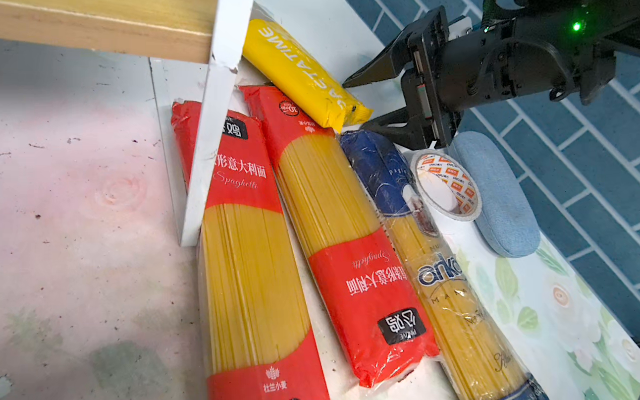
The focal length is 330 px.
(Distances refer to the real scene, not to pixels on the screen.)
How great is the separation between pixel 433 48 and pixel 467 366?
0.250 meters

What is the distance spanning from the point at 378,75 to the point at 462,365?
248 mm

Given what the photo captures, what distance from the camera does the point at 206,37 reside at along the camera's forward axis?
0.125 meters

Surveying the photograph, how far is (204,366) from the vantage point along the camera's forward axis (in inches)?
7.57

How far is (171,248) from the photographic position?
0.240 m

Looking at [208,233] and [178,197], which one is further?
[178,197]

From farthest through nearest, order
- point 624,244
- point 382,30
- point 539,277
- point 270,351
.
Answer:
1. point 382,30
2. point 624,244
3. point 539,277
4. point 270,351

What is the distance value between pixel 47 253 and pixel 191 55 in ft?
0.569

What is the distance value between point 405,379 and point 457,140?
11.33 inches

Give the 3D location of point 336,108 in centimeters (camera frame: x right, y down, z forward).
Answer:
(1.3, -7.7, 32.8)

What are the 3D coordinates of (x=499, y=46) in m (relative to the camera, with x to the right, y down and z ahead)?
(0.134, -0.106, 0.282)

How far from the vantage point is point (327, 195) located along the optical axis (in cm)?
29.0

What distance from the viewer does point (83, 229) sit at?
0.728 ft

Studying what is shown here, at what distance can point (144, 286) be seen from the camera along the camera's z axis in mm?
217

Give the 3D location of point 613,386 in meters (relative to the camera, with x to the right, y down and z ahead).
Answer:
(0.311, 0.187, 0.359)

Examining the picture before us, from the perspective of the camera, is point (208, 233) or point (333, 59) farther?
point (333, 59)

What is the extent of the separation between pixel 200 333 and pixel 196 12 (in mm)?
177

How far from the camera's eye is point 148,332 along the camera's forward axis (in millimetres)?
203

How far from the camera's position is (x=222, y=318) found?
196 mm

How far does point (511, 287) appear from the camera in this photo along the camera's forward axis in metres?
0.374

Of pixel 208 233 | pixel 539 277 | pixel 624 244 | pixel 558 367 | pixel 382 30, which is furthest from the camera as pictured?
pixel 382 30

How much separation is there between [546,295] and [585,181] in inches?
6.48

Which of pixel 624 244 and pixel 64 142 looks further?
pixel 624 244
